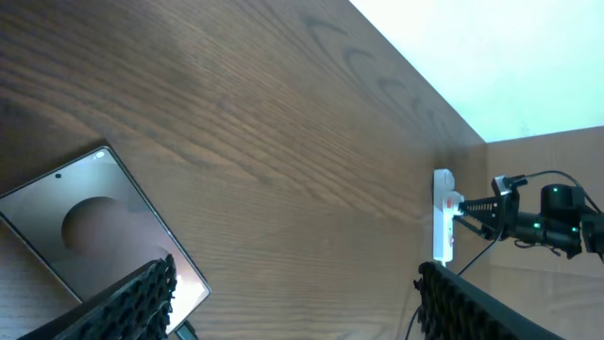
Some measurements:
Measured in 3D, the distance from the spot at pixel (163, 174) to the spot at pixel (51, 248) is 97 mm.
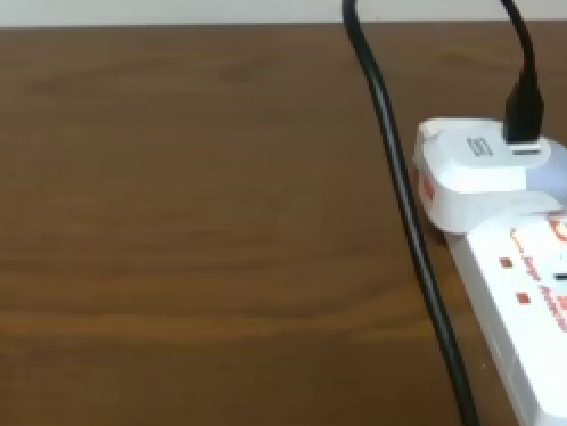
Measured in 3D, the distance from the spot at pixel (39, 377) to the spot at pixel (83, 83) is 266 mm.
